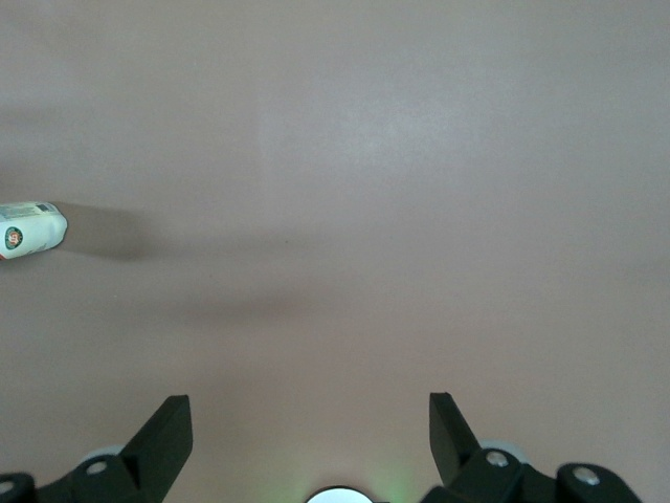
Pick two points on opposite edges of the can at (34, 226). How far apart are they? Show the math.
Actual size ≈ 7.3 cm
Edge pixels: (34, 202), (34, 253)
Apparent size = 253 − 202 = 51 px
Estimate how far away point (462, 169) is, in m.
0.62
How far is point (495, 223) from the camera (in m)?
0.64
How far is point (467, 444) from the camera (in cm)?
11.5
